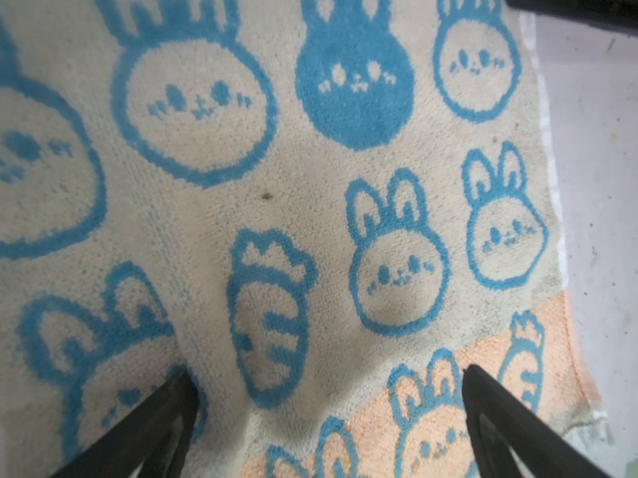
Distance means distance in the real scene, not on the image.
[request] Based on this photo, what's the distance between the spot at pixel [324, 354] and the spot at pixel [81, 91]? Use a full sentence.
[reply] Between the spot at pixel [324, 354] and the spot at pixel [81, 91], the distance is 4.6 inches.
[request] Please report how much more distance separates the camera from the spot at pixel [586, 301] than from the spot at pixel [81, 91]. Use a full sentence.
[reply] Behind the spot at pixel [81, 91], at a greater camera distance, sits the spot at pixel [586, 301], by 2.9 inches.
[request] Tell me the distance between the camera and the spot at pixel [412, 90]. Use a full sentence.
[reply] Seen from the camera, the spot at pixel [412, 90] lies at a depth of 4.3 inches.
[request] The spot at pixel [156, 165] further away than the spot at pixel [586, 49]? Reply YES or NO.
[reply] NO
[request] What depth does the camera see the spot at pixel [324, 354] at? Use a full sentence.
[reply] Measured from the camera, the spot at pixel [324, 354] is 4.3 inches away.
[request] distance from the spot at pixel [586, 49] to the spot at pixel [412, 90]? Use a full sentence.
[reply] The distance separating the spot at pixel [586, 49] and the spot at pixel [412, 90] is roughly 4.9 inches.
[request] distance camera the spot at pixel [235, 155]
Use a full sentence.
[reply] The distance from the camera to the spot at pixel [235, 155] comes out to 3.7 inches.
